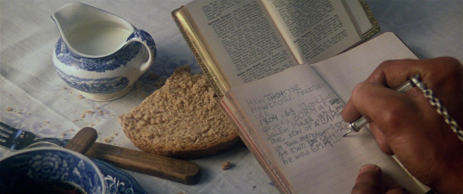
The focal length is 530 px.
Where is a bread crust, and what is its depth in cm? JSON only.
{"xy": [180, 119], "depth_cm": 53.9}
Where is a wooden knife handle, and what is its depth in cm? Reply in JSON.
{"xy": [147, 163], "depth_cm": 50.6}
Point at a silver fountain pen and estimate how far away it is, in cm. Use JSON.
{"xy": [400, 89], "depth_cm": 44.1}
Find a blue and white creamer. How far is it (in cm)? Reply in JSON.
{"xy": [99, 51], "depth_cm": 56.3}
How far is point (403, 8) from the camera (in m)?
0.68
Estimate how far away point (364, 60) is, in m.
0.54
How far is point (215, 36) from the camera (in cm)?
53.5
